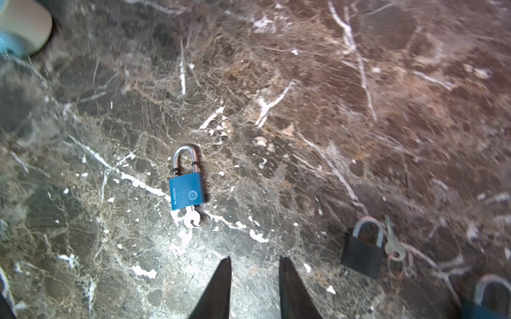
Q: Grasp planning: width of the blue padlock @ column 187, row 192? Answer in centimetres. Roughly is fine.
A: 4
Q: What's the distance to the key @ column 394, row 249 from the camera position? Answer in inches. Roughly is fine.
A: 7
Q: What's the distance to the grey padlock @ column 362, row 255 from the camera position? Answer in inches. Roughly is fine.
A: 7
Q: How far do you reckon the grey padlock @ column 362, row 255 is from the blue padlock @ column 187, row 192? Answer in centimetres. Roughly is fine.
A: 19
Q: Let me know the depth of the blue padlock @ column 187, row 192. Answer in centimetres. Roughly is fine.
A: 20
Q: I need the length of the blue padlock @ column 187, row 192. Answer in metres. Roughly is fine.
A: 0.07
